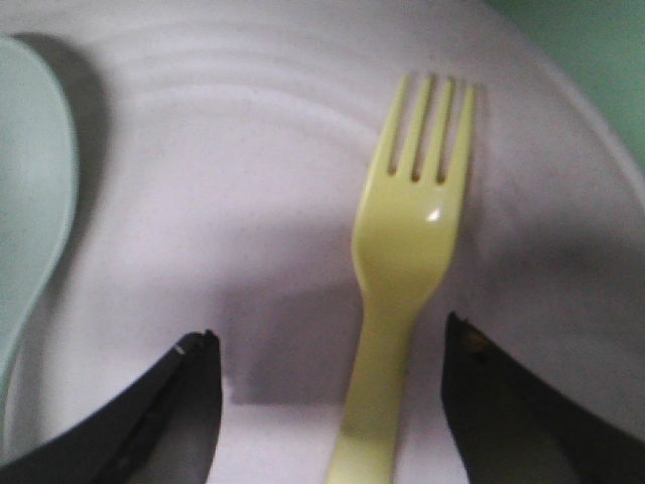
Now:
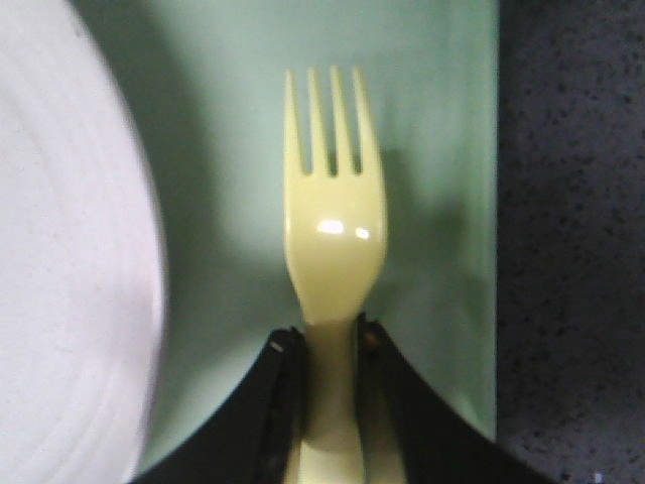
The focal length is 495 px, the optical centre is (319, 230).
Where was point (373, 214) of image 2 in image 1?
moved
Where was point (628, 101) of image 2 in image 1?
out of view
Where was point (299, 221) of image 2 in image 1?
moved
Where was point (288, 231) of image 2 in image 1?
moved
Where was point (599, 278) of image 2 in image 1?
out of view
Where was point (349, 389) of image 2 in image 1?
moved
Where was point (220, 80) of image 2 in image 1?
out of view
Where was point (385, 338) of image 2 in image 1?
on the gripper
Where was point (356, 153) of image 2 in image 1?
moved
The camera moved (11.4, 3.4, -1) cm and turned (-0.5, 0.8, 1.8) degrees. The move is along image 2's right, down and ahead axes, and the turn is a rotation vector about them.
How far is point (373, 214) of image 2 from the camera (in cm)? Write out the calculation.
Match in image 1: it moved, so can't triangulate
Depth ≈ 11.1 cm
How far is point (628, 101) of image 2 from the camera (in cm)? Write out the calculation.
Match in image 1: out of view, so can't triangulate
Depth ≈ 12.8 cm
